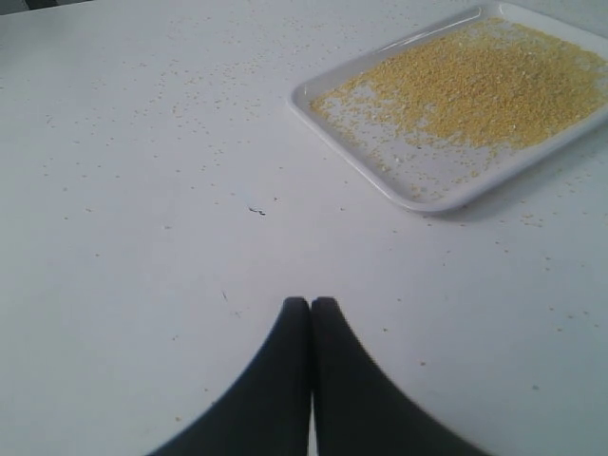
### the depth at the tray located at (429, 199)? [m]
Roughly 0.314m from the viewpoint.

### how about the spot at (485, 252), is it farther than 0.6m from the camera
No.

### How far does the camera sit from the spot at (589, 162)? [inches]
12.6in or so.

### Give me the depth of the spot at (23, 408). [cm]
24.6cm from the camera.

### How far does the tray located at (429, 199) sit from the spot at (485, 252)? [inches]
roughly 2.1in

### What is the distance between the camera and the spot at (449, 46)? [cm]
I'd say 44.0cm.

